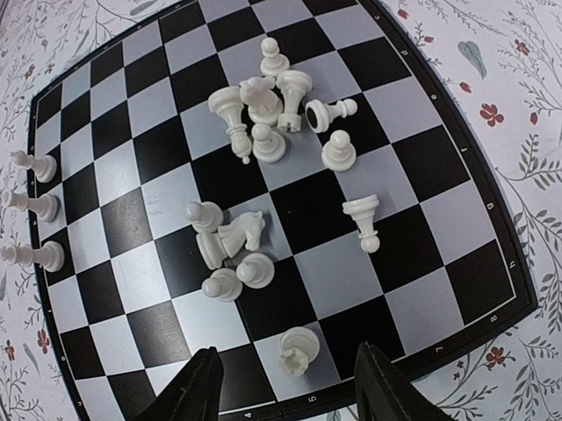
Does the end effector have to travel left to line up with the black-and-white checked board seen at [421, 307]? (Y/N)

N

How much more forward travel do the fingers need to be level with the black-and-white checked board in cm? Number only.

2.7

